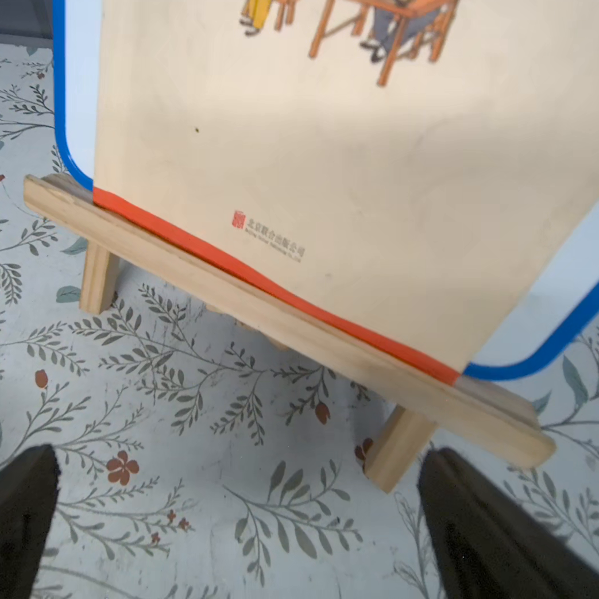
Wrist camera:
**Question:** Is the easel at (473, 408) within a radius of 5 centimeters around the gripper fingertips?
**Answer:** No.

